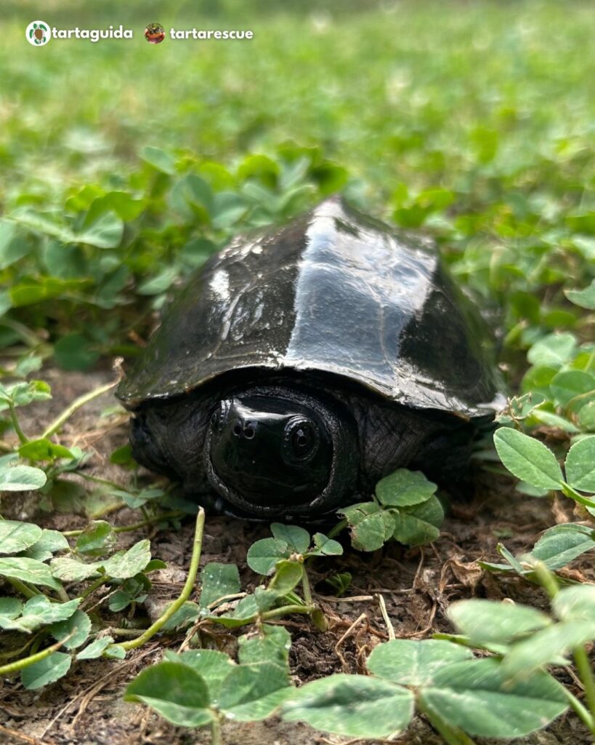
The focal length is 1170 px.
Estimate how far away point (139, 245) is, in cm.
32.3
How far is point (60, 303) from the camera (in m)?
0.306
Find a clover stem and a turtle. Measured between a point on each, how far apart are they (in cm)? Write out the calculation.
Clover stem: at (182, 594), depth ≈ 20.3 cm
Turtle: at (313, 369), depth ≈ 22.7 cm
Offset across the image ≈ 4.5 cm
Depth offset = 22.7 - 20.3 = 2.4 cm
Distance = √(offset across the image² + depth offset²) = √(4.5² + 2.4²) = 5.1 cm
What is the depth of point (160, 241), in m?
0.324
